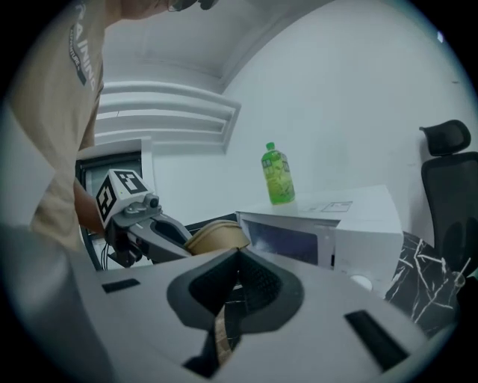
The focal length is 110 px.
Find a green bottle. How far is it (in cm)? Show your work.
Position in the image: (274, 162)
Opposite edges: (264, 175), (289, 170)
Apparent size = sqrt((289 - 264)^2 + (175 - 170)^2) = 25 px
Actual size: about 8.2 cm
Distance from the camera = focal length * actual size / apparent size = 110 * 8.2 / 25 = 36.1 cm
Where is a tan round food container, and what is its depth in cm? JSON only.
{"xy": [218, 234], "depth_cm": 15.5}
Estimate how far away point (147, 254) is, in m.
0.11
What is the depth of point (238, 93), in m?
1.10
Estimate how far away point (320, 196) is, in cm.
30.3
